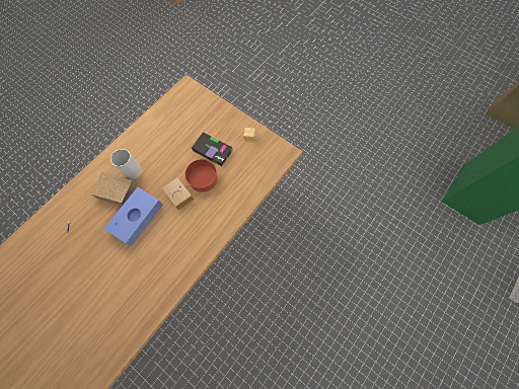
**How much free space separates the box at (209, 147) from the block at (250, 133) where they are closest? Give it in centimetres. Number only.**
5.5

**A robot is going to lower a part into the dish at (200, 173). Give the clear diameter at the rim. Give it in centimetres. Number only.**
10.0

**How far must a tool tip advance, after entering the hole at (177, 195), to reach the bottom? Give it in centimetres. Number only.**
0.4

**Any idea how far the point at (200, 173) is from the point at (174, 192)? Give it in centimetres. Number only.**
11.0

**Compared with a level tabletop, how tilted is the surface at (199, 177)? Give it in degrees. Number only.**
0

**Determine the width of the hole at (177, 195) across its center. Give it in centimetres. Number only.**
3.0

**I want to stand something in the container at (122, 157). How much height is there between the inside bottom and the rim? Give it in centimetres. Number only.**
10.4

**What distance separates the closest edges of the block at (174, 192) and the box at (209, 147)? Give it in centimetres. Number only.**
11.7

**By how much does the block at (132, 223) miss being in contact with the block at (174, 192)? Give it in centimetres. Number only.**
2.8

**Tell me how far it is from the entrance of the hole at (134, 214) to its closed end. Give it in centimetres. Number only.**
2.0

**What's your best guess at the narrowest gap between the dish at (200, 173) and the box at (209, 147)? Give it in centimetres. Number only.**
2.0

